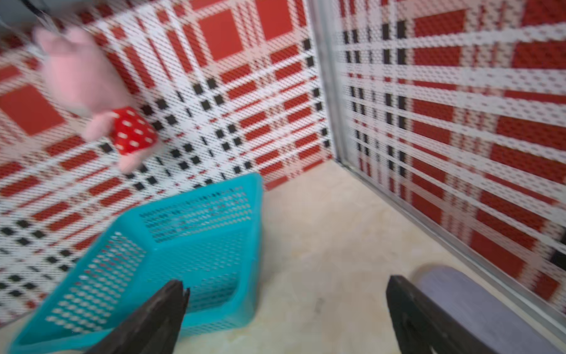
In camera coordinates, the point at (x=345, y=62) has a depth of 0.45 m.
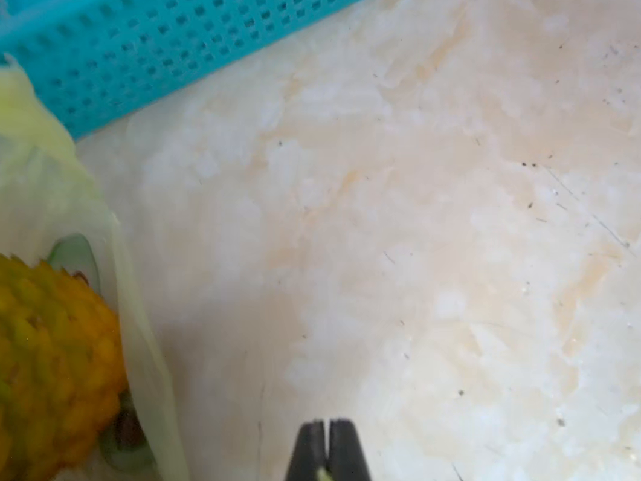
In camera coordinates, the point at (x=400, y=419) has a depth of 0.20 m.
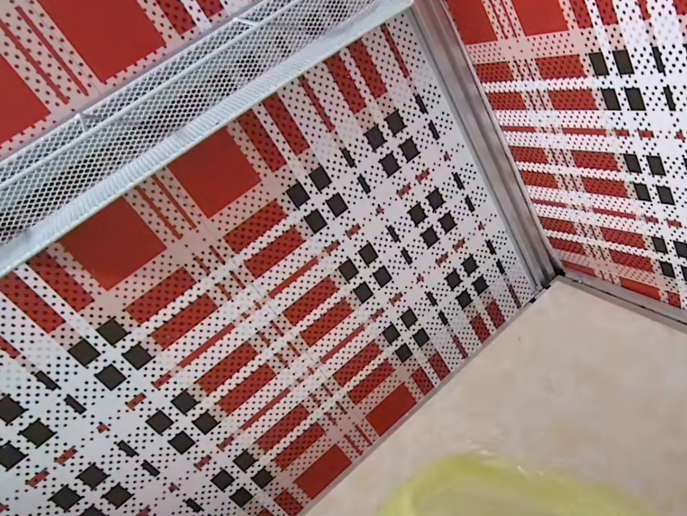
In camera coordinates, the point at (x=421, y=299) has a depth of 0.79 m.
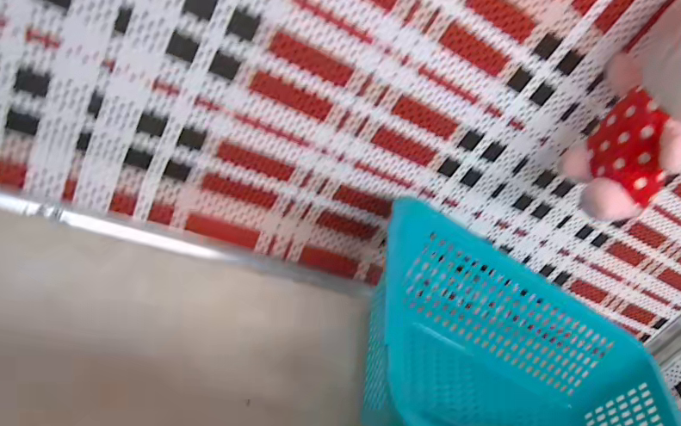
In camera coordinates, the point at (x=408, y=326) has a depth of 0.58 m.
